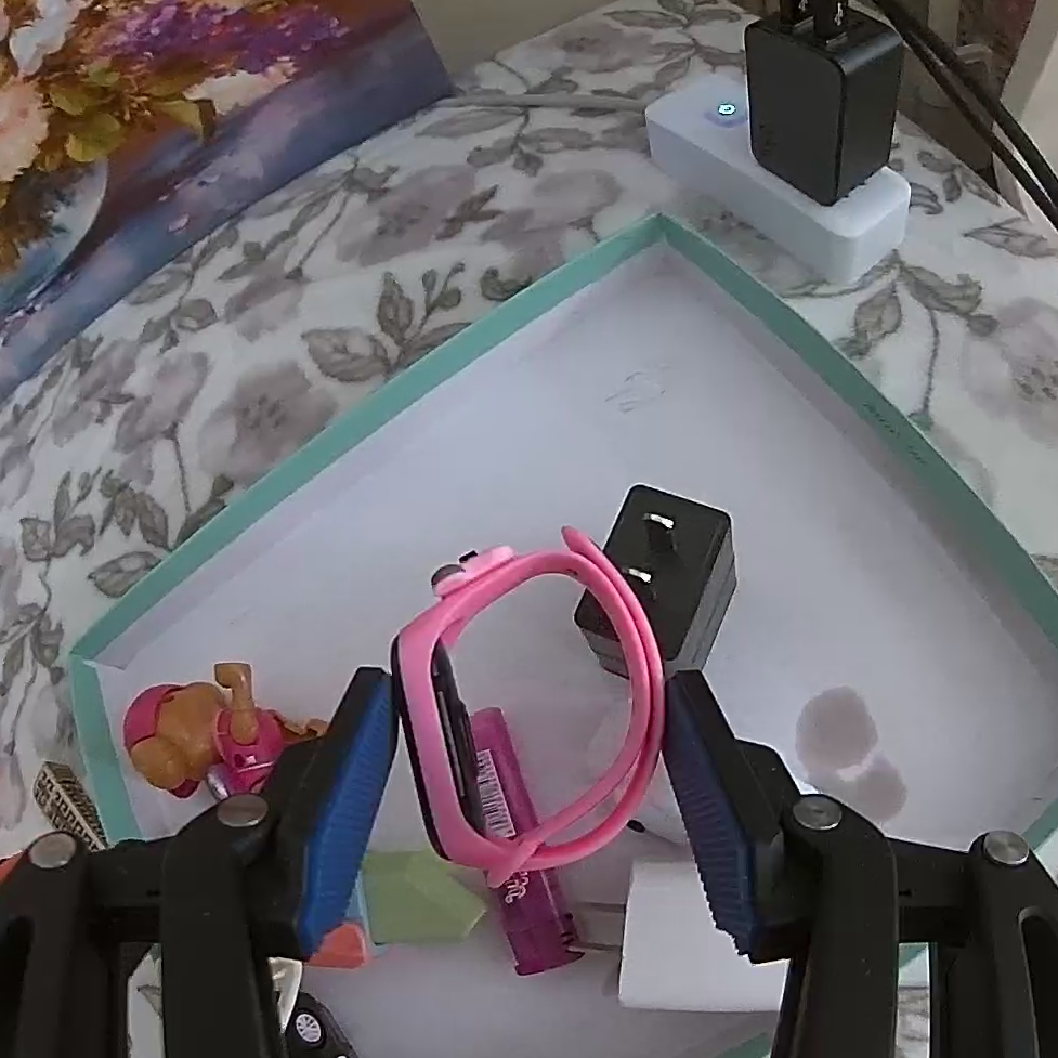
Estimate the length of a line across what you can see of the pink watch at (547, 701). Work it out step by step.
True size ≈ 4.7 cm
Edges: (409, 741), (662, 669)
Size in pixels = √((662 − 409)² + (741 − 669)²) = 263 px
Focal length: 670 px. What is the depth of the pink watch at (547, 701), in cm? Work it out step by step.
Depth = focal length × true size / size in pixels = 670 × 4.7 / 263 = 12.0 cm
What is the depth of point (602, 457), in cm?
22.1
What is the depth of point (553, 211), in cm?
27.6
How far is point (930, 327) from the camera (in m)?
0.21
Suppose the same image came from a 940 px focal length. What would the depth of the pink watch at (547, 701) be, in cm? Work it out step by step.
Depth = focal length × true size / size in pixels = 940 × 4.7 / 263 = 16.8 cm
